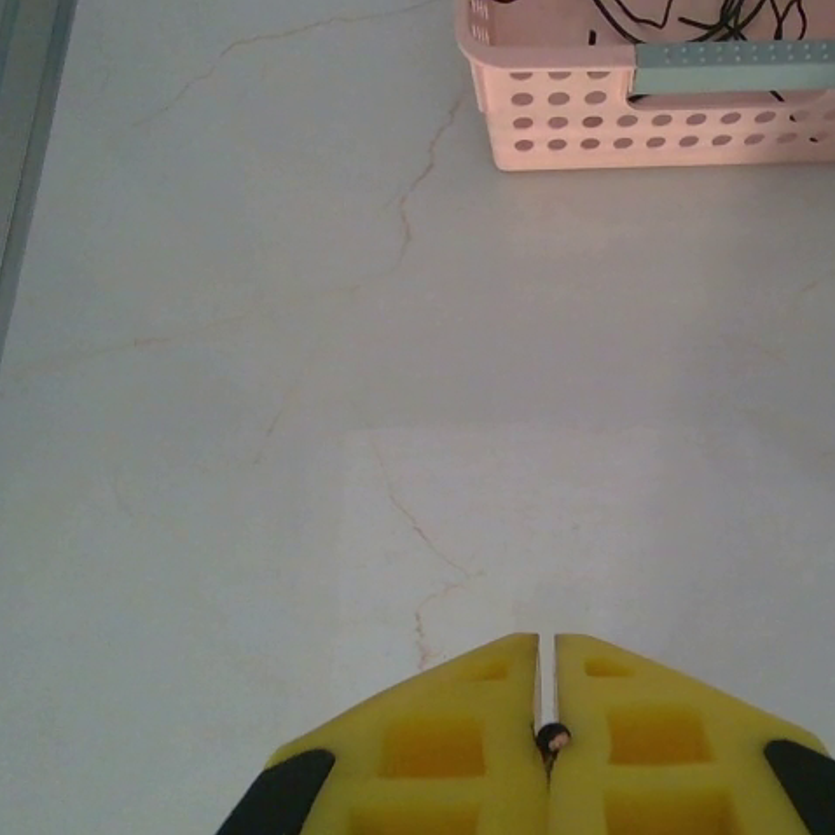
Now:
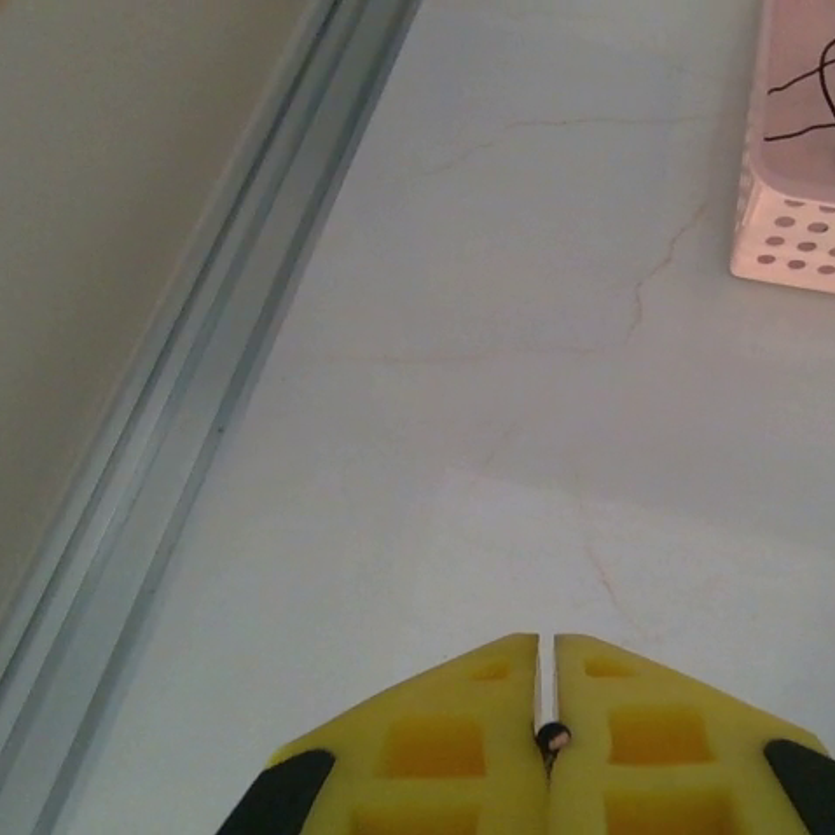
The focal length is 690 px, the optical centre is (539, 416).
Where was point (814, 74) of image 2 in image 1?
out of view
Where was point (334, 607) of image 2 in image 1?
[133, 625]
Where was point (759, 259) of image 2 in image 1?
[516, 146]
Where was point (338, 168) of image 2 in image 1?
[41, 134]
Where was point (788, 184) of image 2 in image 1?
[506, 54]
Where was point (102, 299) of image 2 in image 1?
out of view
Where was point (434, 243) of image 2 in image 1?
[168, 200]
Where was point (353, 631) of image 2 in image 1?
[159, 645]
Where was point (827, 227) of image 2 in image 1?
[567, 96]
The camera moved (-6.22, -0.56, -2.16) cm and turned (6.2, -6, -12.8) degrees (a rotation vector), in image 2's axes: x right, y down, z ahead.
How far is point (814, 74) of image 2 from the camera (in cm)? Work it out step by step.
In image 1: out of view, so can't triangulate
Estimated depth ≈ 40.3 cm
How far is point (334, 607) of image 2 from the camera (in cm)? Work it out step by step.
In image 1: (133, 625)
Lens distortion: small
Without the rotation = (133, 625) rotated by (-6.2, 6, 12.8) degrees = (171, 608)
Disparity in x = 171 − 334 = -163 px
Pixels from centre = 171 − 539 = -368 px
Depth = (focal length × move right − pixels from centre × move ahead) ÷ disparity = (690 × (-6.22) − (-368) × (-2.16)) ÷ (-163) = (-4291.8 − 794.88) ÷ (-163) = -5086.68 ÷ (-163) = 31.2 cm
